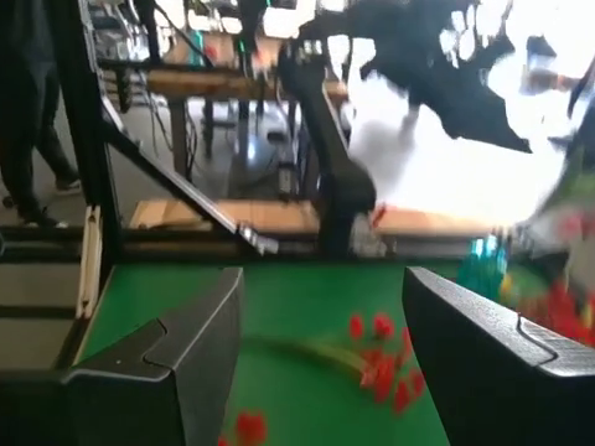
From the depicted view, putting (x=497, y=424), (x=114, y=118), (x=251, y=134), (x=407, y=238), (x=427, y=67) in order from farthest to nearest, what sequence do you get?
(x=251, y=134), (x=407, y=238), (x=114, y=118), (x=427, y=67), (x=497, y=424)

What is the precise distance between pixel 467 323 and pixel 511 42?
0.451 m

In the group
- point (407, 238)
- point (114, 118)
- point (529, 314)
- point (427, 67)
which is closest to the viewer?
point (427, 67)

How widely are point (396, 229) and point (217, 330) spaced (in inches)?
28.69

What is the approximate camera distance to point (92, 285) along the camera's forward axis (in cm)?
56.7

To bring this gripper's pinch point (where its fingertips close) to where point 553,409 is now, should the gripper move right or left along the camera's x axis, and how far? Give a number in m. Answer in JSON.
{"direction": "right", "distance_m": 0.026}

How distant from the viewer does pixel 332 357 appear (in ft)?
1.685

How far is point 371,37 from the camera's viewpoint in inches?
18.50

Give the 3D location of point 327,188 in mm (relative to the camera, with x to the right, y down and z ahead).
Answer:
(47, -53, 620)

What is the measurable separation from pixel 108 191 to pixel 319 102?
0.359 meters

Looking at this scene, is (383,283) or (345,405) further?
(383,283)

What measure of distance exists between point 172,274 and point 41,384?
24.61 inches

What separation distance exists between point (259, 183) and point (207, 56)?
35.84 inches

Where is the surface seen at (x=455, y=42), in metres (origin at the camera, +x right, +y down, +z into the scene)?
(0.166, -0.189, 0.419)

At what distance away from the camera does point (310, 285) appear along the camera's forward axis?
63.4 centimetres

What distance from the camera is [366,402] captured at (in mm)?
475

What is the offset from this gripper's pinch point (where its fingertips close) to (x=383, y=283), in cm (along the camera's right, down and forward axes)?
(12.9, 7.9, 54.4)

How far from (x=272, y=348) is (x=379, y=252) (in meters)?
0.274

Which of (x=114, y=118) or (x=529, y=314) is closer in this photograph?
(x=114, y=118)

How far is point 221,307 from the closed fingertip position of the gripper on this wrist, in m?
0.039

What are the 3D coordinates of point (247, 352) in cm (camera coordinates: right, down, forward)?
(-6.5, 16.6, 51.8)

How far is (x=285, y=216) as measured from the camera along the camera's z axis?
0.793m

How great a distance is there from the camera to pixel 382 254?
70.0 cm

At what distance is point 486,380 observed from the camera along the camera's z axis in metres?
0.071

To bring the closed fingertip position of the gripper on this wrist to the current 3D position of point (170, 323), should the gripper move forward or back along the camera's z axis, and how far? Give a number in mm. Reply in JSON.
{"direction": "back", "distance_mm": 37}

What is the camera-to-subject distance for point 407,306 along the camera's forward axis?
10.5 cm

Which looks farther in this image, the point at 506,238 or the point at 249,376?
the point at 506,238
